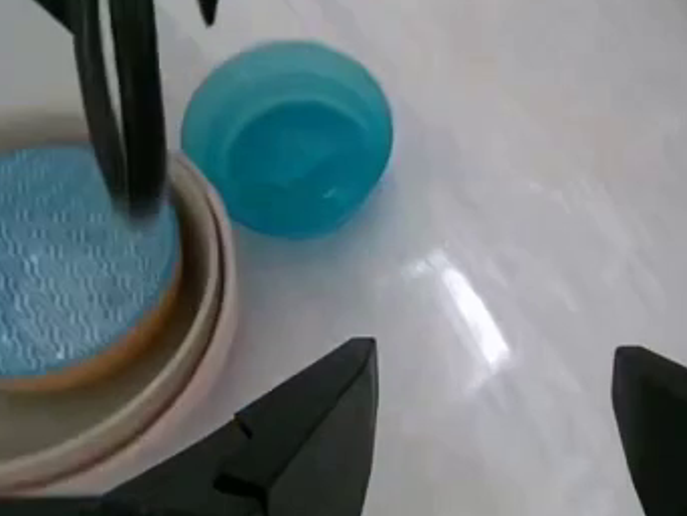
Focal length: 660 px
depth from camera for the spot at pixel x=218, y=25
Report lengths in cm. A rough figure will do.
Around 46 centimetres

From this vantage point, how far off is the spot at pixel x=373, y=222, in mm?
Around 403 millimetres

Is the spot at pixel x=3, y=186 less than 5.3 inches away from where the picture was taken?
No

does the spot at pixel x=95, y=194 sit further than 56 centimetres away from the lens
No

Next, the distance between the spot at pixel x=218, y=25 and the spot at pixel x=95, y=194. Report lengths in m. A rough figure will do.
Around 0.20 metres

